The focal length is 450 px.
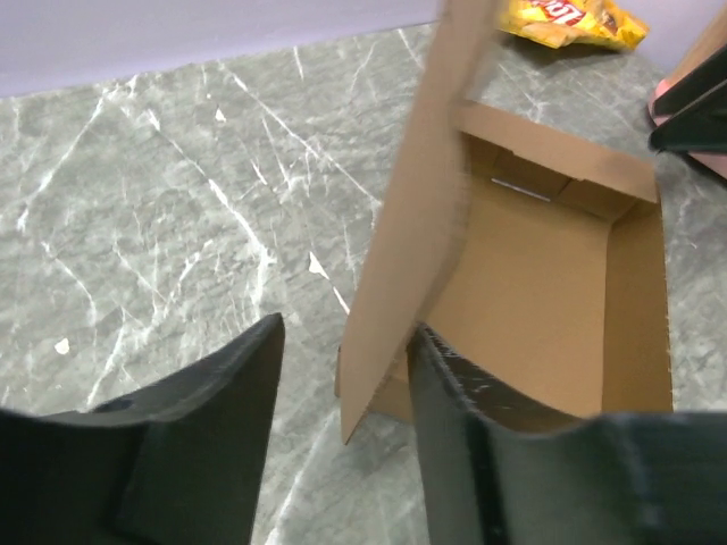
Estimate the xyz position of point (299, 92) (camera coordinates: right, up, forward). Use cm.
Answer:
(-6.6, 19.3, 46.7)

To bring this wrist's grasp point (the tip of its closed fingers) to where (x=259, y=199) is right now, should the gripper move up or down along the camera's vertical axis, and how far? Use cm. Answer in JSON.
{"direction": "up", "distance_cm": 8.2}

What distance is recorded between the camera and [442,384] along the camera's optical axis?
0.300 ft

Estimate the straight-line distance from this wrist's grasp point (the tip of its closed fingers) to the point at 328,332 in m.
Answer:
0.170

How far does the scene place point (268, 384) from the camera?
5.15 inches

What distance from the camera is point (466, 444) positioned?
7.0cm

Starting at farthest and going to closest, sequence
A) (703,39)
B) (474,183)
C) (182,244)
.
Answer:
(703,39)
(474,183)
(182,244)

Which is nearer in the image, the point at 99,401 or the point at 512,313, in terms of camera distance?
the point at 99,401

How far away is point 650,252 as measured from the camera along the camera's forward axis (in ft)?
1.077

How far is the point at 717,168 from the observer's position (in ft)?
1.577

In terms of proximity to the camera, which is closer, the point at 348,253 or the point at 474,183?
the point at 348,253

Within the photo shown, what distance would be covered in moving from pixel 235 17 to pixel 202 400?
50.8cm

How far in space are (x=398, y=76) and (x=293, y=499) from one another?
449 millimetres

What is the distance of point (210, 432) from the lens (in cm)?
8.3

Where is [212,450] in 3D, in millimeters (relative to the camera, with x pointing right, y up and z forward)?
(-28, -33, 84)

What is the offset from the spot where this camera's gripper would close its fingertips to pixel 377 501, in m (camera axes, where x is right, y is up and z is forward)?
(0.015, -0.115, 0.111)

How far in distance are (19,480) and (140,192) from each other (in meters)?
0.363

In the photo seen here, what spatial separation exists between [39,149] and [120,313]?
0.608ft

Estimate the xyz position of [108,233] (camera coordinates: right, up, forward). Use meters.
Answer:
(-0.193, 0.032, 0.336)

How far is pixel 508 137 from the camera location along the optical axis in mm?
360

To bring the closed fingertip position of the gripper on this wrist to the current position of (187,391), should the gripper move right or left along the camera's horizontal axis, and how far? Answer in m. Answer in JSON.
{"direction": "left", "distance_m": 0.027}

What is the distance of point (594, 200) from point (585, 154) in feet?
0.125

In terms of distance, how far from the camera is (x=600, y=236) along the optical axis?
39.3 cm

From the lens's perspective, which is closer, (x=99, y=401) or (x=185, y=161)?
(x=99, y=401)

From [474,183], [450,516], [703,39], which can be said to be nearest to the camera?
[450,516]

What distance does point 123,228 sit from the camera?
340 mm

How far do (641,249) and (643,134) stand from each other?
0.262 metres
